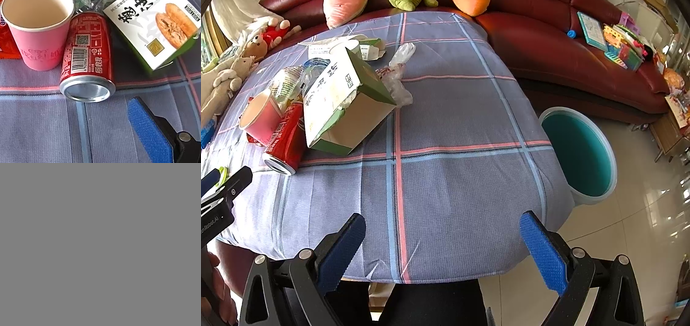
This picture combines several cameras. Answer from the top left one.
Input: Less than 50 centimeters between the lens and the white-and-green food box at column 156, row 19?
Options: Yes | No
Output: Yes
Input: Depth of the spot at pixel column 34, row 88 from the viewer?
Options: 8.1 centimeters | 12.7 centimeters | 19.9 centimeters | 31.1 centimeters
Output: 19.9 centimeters
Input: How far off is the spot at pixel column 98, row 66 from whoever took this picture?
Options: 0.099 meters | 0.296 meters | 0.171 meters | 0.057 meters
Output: 0.171 meters
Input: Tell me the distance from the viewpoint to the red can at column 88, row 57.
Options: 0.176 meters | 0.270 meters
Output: 0.176 meters
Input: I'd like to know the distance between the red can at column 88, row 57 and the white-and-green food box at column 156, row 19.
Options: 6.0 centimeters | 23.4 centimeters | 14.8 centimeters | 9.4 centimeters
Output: 9.4 centimeters
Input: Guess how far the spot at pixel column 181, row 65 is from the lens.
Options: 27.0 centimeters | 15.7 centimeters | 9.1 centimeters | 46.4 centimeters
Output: 27.0 centimeters
